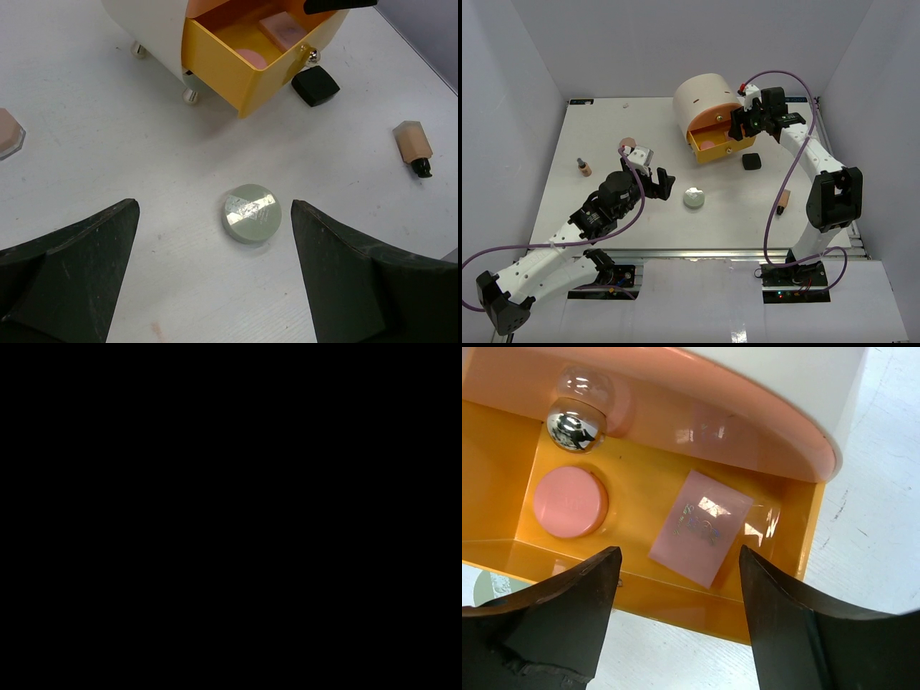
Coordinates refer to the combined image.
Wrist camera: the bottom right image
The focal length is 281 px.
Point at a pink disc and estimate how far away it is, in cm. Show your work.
Location: (569, 501)
Edges: (532, 502), (608, 502)
Span in the image = 608 − 532 = 76 px
Physical span ≈ 5.7 cm
Depth = focal length × physical span / span in the image = 281 × 5.7 / 76 = 21.1 cm
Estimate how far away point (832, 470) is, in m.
0.12
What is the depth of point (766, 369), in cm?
7.4
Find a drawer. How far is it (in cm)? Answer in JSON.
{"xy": [677, 597], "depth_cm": 19.0}
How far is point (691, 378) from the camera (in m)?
0.07
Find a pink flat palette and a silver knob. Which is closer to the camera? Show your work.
Pink flat palette: pixel (702, 524), depth ≈ 20.4 cm
Silver knob: pixel (575, 427), depth ≈ 10.7 cm
Compare the depths: 10.7 < 20.4
Closer to the camera: silver knob
